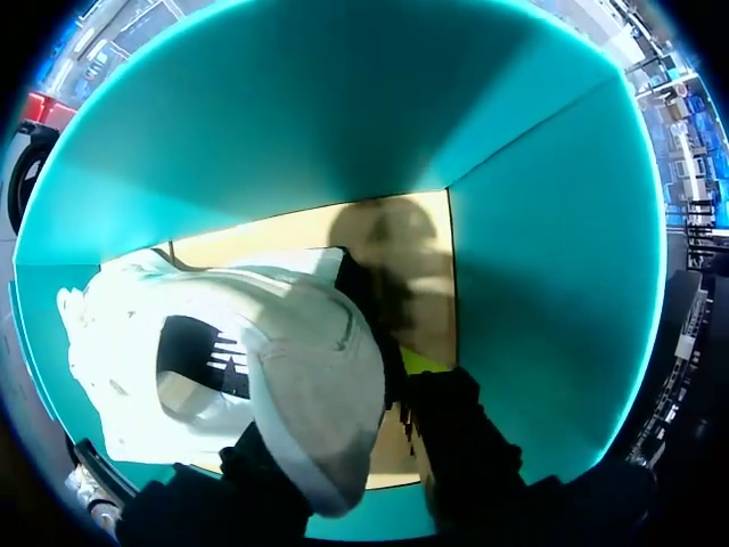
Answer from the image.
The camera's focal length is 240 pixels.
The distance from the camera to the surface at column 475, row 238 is 125 mm.
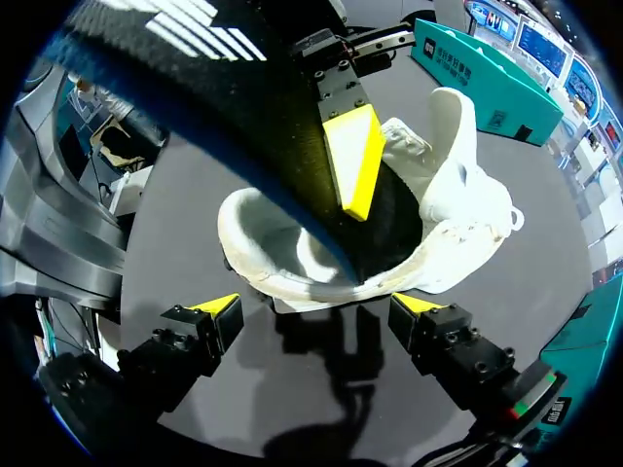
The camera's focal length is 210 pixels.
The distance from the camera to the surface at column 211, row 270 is 203 mm.
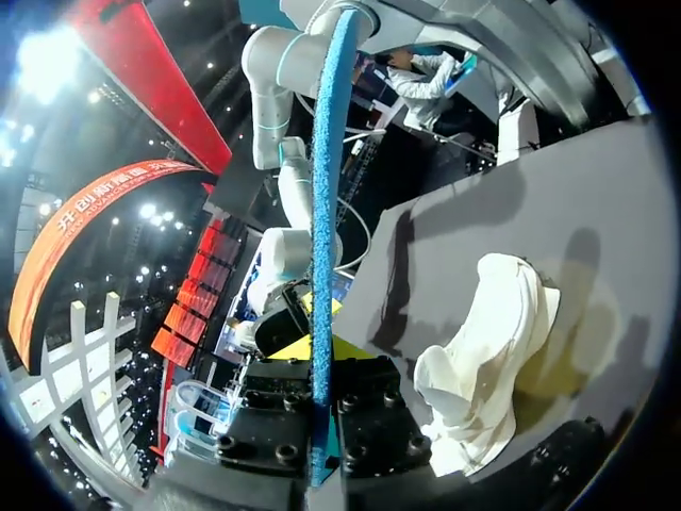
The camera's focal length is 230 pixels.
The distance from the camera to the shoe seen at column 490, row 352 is 156 mm.
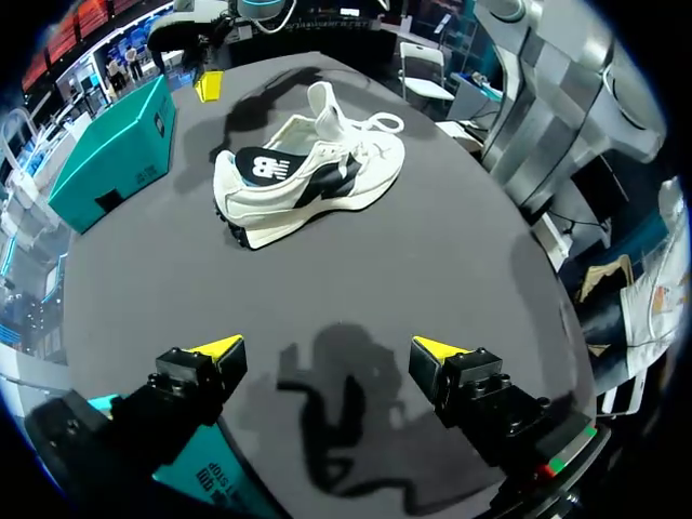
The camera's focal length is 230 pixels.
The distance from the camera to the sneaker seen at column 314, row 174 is 237 mm.
